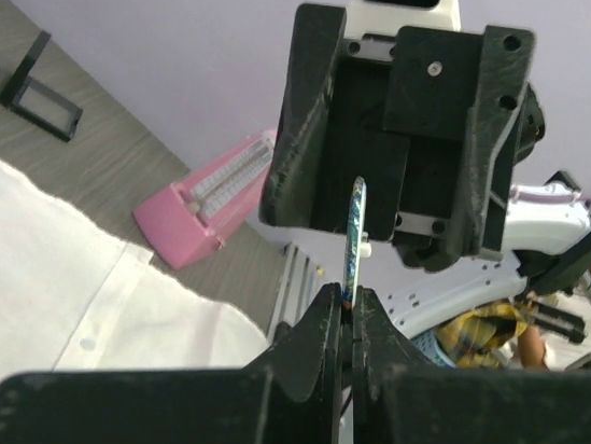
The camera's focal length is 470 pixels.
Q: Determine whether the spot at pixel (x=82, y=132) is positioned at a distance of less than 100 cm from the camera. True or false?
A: true
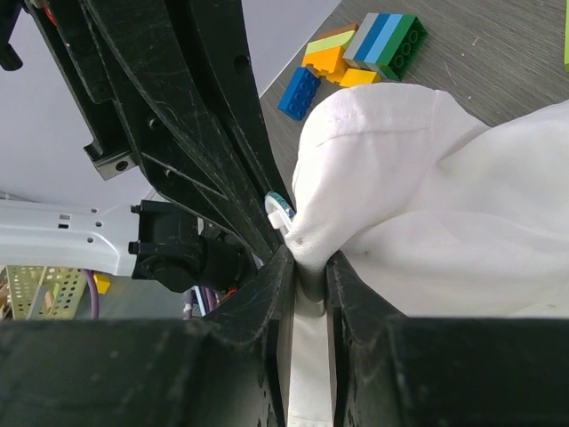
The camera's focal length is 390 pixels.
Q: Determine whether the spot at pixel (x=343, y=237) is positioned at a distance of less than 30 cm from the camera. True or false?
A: true
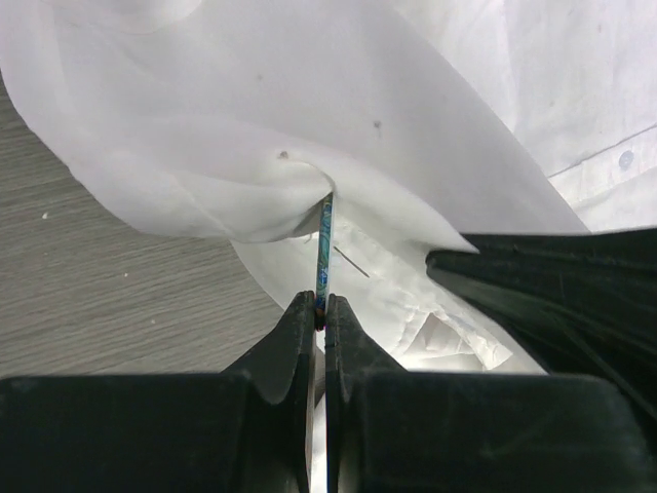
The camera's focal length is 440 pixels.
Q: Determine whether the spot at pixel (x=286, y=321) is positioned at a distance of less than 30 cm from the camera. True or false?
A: true
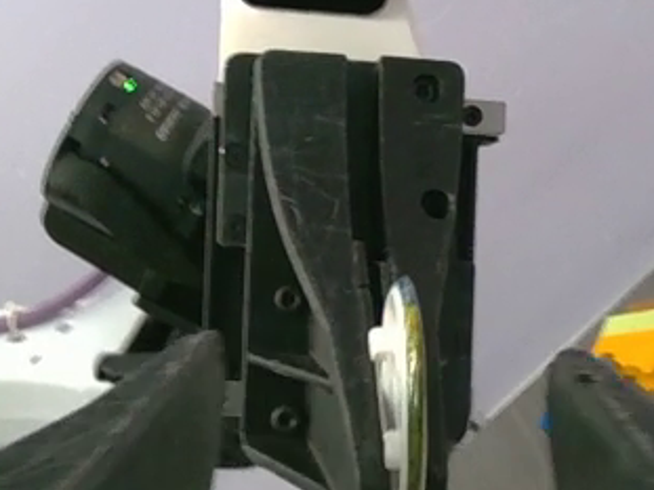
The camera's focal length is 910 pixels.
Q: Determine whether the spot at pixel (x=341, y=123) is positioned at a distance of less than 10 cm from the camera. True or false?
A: false
